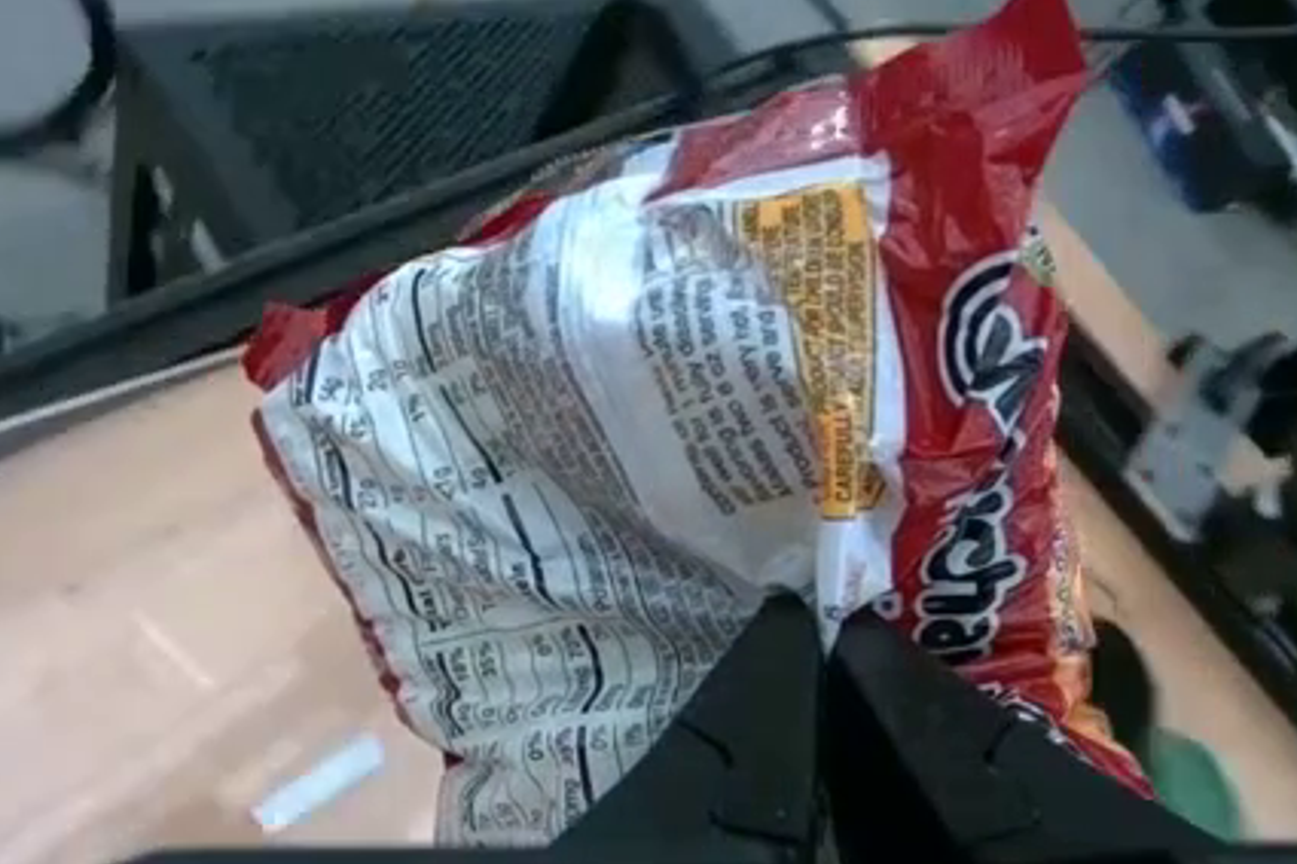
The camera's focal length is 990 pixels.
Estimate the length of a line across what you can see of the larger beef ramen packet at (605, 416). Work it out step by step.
Physical size ≈ 8.9 cm
Edges: (264, 446), (1054, 378)
Size in the image = √((1054 - 264)² + (446 - 378)²) = 793 px
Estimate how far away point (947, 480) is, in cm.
9.9
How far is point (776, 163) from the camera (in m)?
0.10
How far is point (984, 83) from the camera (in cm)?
9.6
